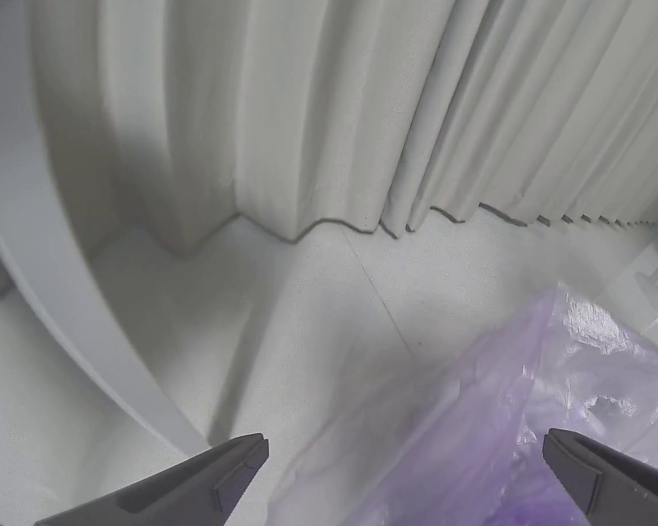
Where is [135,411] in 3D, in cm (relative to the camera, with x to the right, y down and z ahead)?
(-12.5, 8.7, 16.2)

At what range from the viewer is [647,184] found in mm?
998

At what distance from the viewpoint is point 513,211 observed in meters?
0.821

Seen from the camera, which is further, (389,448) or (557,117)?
(557,117)

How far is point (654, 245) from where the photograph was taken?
3.974 ft

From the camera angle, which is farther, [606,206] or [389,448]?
[606,206]

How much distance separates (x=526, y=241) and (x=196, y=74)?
931mm

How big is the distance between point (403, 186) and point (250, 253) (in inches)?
12.81

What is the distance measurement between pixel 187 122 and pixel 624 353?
22.20 inches

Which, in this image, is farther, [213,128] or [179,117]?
[213,128]

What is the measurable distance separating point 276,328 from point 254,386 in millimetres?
102

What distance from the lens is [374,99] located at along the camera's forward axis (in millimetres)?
485

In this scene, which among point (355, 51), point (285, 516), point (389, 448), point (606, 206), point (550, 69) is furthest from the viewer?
point (606, 206)

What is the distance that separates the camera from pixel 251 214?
0.608 meters

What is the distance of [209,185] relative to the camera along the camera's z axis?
0.522 meters

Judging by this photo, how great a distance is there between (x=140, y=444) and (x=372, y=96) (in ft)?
2.033

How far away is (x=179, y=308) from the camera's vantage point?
474mm

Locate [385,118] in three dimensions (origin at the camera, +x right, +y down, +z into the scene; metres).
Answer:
(0.090, -0.255, 0.496)

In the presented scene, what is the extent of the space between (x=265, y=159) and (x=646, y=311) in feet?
4.272

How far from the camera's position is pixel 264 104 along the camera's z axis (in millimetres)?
457

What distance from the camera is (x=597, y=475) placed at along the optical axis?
0.043 meters

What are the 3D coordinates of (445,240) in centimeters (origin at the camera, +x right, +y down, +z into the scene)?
(29.5, -6.1, 72.7)

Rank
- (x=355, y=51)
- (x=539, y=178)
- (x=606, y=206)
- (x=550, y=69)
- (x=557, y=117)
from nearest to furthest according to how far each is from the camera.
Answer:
(x=355, y=51) < (x=550, y=69) < (x=557, y=117) < (x=539, y=178) < (x=606, y=206)
